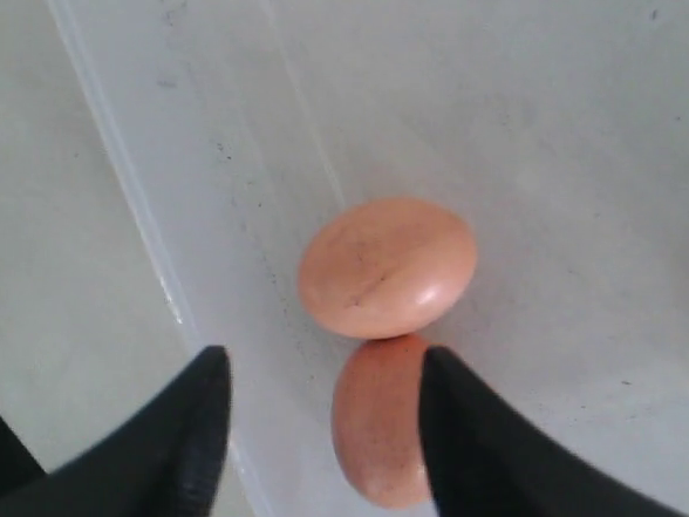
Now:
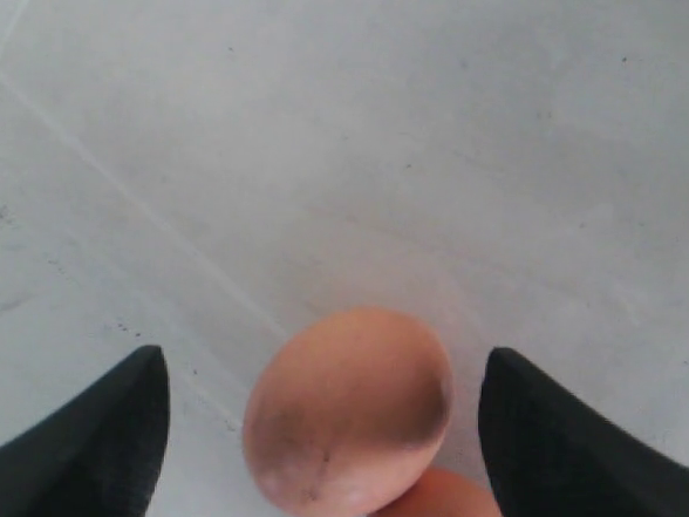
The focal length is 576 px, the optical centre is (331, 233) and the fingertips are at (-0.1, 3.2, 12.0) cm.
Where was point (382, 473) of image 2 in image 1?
[415, 305]
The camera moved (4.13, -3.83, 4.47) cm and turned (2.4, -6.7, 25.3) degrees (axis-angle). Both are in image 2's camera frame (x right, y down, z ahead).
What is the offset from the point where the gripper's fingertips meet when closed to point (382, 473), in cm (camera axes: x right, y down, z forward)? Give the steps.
Same point in image 1: (415, 305)
Lens distortion: small
With the camera's turn undone = (415, 305) rotated by (-2.4, 6.7, -25.3) degrees = (513, 272)
Disparity in y = 272 - 473 = -201 px
Pixels from centre = 272 - 233 = 39 px
Depth = (focal length × move down - pixels from centre × move ahead) / disparity = (576 × (-3.83) - 39 × 4.47) / (-201) = (-2206.08 - 174.33) / (-201) = -2380.41 / (-201) = 11.8 cm
Right of the camera = (x - centre x) × depth / focal length = (382 - 331) × 11.8 / 576 = 1.0 cm
Down from the camera = (y - centre y) × depth / focal length = (473 - 233) × 11.8 / 576 = 4.9 cm
From the fingertips = (right, down, depth) - fingertips = (1.0, 4.9, 11.8) - (-0.1, 3.2, 12.0) = (1.1, 1.7, -0.2) cm
Between the fingers? maybe
